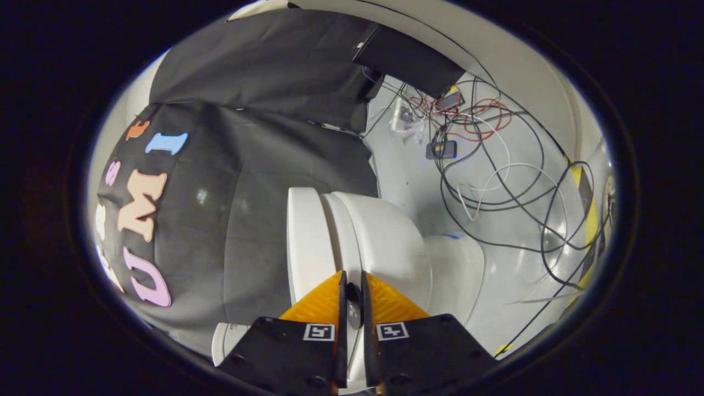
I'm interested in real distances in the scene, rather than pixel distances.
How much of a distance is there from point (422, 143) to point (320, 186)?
480mm

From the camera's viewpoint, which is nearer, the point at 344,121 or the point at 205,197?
the point at 205,197

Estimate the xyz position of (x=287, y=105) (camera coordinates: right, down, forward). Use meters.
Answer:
(-0.368, -0.611, 0.766)

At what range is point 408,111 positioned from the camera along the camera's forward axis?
581mm

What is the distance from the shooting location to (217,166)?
1.949 feet

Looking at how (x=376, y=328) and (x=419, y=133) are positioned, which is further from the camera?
(x=419, y=133)

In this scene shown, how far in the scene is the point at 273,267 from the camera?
0.568 metres

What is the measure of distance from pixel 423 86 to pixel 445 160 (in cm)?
27.7

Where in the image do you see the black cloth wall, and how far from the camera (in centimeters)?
(247, 181), 64.8 centimeters

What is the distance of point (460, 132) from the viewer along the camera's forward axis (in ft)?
1.300

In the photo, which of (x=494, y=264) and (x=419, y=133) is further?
(x=419, y=133)

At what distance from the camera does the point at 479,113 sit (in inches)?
12.57

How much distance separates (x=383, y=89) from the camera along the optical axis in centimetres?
80.7

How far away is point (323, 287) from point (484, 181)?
0.418 m

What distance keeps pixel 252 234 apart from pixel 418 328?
2.195 ft

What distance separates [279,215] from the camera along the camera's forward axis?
0.662 m

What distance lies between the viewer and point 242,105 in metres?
0.682

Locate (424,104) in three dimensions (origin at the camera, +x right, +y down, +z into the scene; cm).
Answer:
(24.2, -41.3, 51.5)
